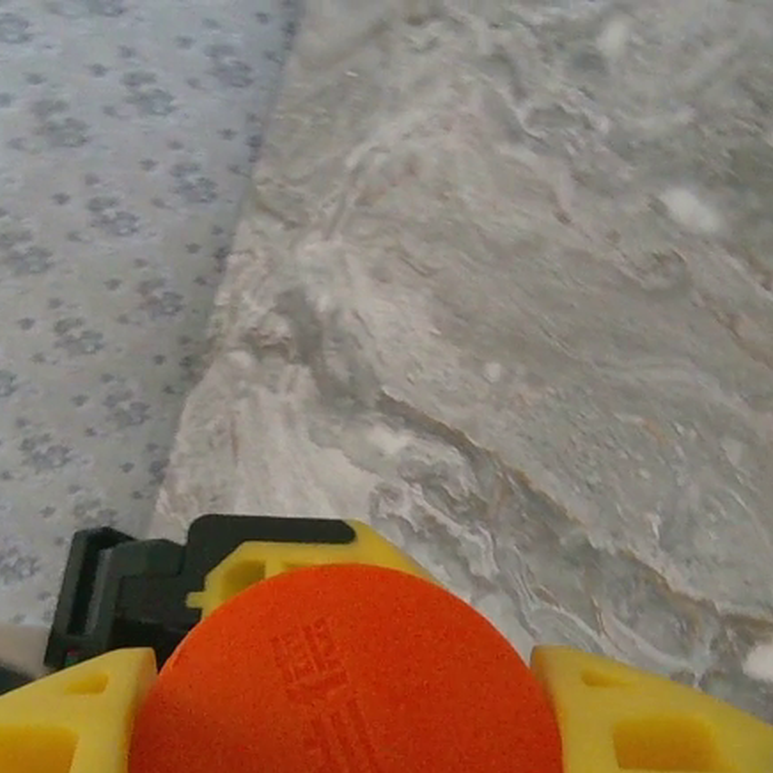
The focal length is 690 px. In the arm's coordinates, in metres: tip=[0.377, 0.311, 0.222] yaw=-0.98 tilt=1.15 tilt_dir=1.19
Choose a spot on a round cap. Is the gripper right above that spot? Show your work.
Round cap: pixel (348, 711)
Where the gripper would land: (339, 688)
Gap right in the picture ≈ 0.014 m
Gap up in the picture ≈ -0.004 m
Picture right, in the arm's axes = (cos(yaw), sin(yaw)) = (cos(-0.98), sin(-0.98)) = (0.557, -0.830)
Picture up, in the arm's axes = (-sin(yaw), cos(yaw)) = (0.830, 0.557)
Move = gap right × picture right + gap up × picture up = 0.014 × (0.557, -0.830) + (-0.004) × (0.830, 0.557) = (0.004, -0.014) m
Goal = tip + move = (0.377, 0.311) + (0.004, -0.014) = (0.381, 0.297) m
Distance to move = √(0.004² + (-0.014)²) = 0.015 m
Lined up (within 0.02 m)? 0.015 < 0.02, so yes
